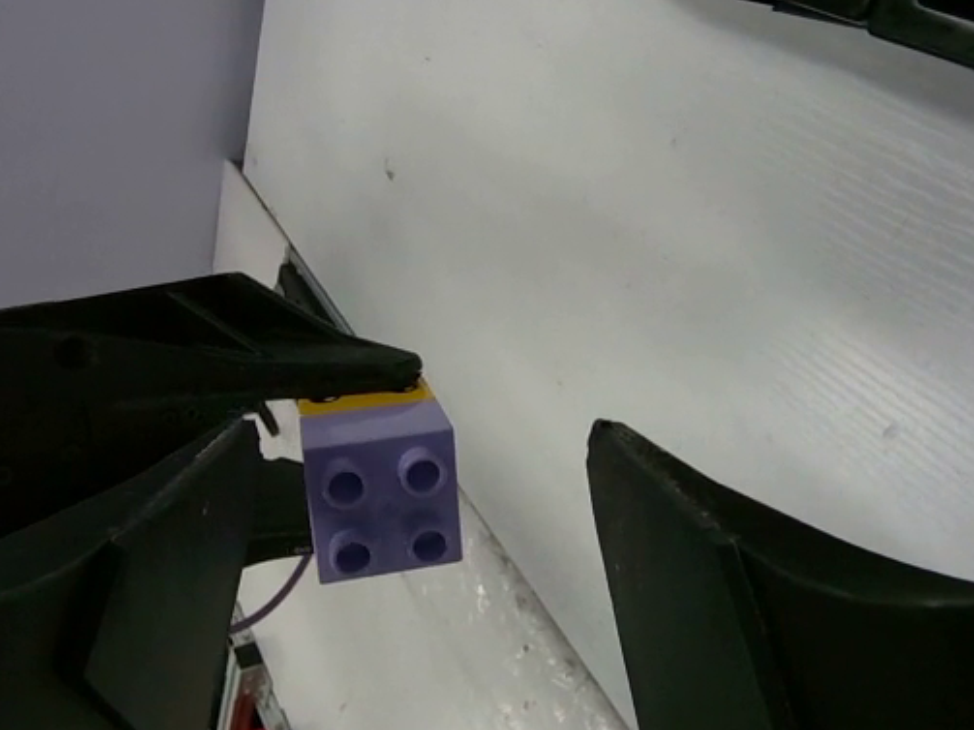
0.7 inches: is the purple lego wider than that? (yes/no)
Yes.
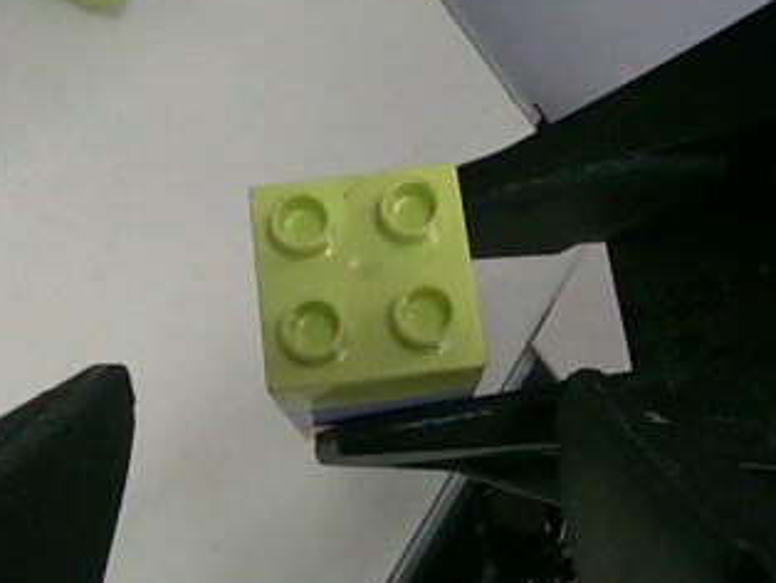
2.5 inches: is the lime green lego at [364, 255] wider than that? (yes/no)
No.
